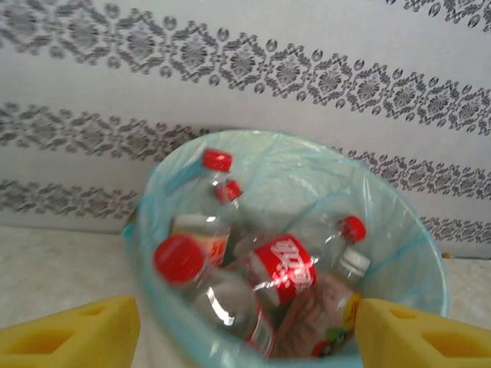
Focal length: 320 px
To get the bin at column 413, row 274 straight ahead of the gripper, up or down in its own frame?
It's down.
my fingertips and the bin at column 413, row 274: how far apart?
0.244 m from the fingertips.
